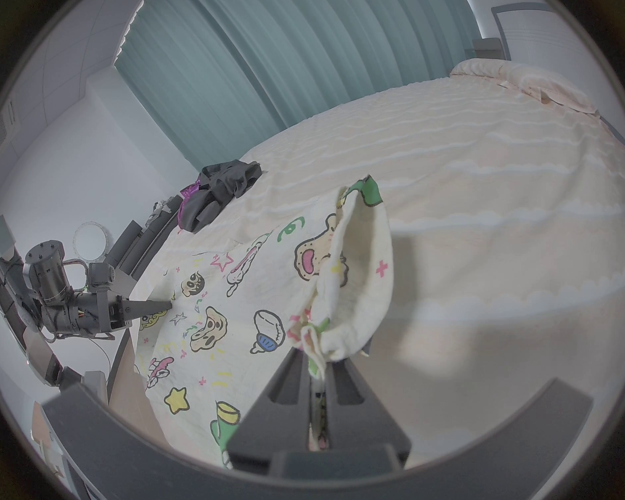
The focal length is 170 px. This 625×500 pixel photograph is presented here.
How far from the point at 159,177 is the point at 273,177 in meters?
2.409

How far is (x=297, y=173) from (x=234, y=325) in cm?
30.6

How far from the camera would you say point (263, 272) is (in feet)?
0.367

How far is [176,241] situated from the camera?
56.5 centimetres

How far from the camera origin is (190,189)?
20.86 inches

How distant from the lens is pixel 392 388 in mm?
73

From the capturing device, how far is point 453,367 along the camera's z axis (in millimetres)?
65

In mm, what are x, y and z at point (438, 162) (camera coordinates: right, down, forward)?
(152, -106, 164)

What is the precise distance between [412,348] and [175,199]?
268.0 centimetres

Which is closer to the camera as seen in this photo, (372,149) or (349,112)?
(372,149)

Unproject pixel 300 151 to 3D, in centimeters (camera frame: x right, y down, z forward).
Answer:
(-3.3, -27.6, 44.3)

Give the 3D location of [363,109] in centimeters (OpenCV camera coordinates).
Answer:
(18.7, -52.0, 51.3)

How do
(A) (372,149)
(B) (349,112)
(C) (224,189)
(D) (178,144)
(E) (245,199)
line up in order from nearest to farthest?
(A) (372,149) → (E) (245,199) → (C) (224,189) → (B) (349,112) → (D) (178,144)

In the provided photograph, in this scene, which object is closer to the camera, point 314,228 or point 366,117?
point 314,228

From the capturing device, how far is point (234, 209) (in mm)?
399

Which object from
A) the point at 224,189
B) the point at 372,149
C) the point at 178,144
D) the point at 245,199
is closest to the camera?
the point at 372,149

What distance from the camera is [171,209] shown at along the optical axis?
1.809m

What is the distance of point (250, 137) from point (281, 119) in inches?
16.55

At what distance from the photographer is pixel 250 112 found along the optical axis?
129.4 centimetres

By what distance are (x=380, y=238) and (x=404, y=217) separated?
0.275 ft

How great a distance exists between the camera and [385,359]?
8.3 cm

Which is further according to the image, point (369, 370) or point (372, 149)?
point (372, 149)

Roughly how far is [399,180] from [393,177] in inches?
0.49
